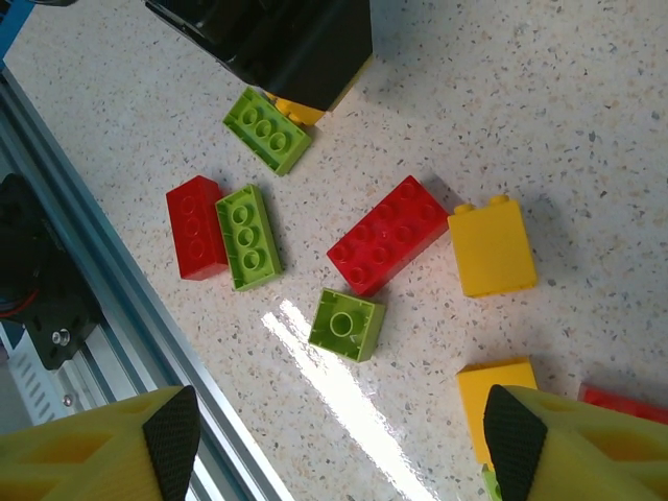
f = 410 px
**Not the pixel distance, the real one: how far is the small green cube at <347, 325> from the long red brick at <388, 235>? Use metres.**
About 0.053 metres.

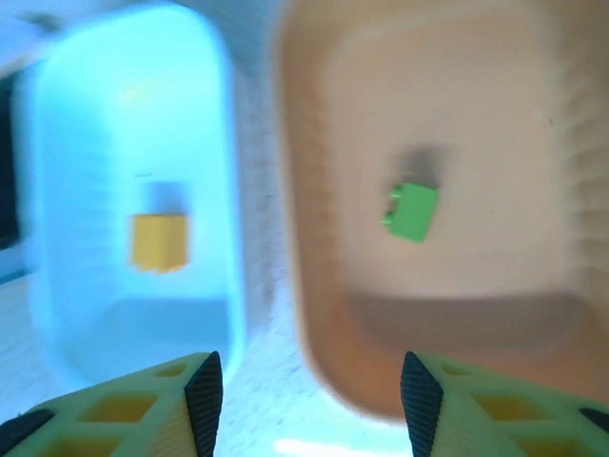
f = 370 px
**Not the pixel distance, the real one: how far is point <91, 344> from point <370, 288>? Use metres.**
About 0.213 metres.

